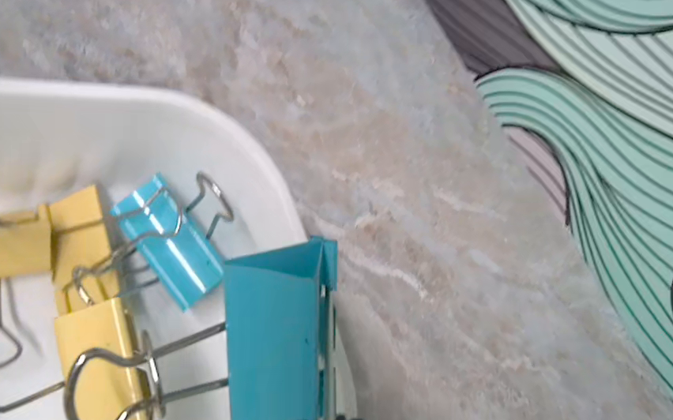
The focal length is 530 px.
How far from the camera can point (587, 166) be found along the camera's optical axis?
482mm

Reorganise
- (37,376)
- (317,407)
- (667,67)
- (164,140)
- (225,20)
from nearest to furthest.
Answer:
(317,407)
(37,376)
(164,140)
(225,20)
(667,67)

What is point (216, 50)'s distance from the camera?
0.347 m

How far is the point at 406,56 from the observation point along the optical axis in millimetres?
488

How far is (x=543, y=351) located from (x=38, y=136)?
0.355 metres

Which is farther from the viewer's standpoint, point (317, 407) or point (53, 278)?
point (53, 278)

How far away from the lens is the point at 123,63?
0.988ft

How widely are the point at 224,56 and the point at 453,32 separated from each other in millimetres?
270

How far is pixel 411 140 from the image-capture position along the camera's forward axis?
1.401ft

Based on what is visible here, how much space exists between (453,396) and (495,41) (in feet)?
1.066

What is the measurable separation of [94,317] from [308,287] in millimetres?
110

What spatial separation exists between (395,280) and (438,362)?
0.054m

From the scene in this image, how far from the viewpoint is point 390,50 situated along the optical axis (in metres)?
0.476

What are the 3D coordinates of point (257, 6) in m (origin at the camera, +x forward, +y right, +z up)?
(0.392, -0.058, 0.138)

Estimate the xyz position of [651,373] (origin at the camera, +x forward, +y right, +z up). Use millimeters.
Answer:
(476, 278, -136)

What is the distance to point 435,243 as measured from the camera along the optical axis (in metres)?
0.382

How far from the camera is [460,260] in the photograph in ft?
1.277

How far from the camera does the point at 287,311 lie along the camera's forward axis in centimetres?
12.9

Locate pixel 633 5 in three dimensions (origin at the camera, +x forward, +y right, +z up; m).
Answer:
(0.438, 0.237, 0.152)

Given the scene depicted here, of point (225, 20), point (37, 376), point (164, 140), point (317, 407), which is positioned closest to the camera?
point (317, 407)

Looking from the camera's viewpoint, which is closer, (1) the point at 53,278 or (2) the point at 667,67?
(1) the point at 53,278

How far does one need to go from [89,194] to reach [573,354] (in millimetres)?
366

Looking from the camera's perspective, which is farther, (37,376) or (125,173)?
(125,173)
